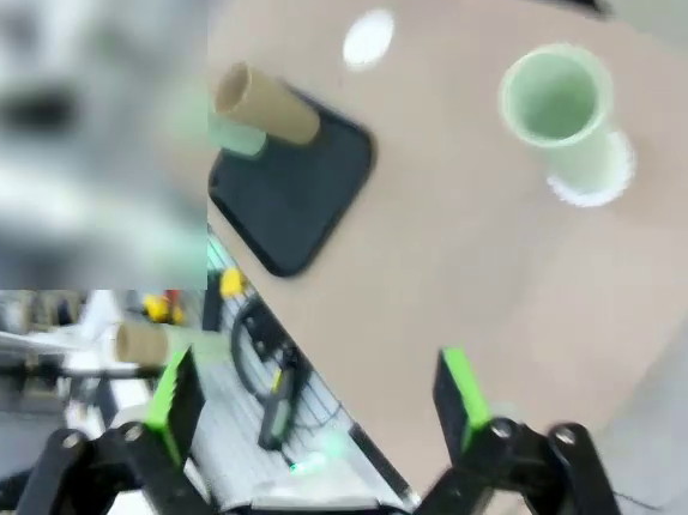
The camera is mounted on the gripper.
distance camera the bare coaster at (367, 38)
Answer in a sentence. Seen from the camera, the bare coaster at (367, 38) lies at a depth of 64.6 cm.
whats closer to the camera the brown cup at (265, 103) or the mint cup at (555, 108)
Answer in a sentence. Looking at the brown cup at (265, 103) and the mint cup at (555, 108), what sits nearer the lens is the mint cup.
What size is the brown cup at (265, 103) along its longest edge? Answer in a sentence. End to end, the brown cup at (265, 103) spans about 17.0 cm.
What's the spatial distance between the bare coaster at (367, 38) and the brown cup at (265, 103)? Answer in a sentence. The 3D distance between the bare coaster at (367, 38) and the brown cup at (265, 103) comes to 21.5 cm.
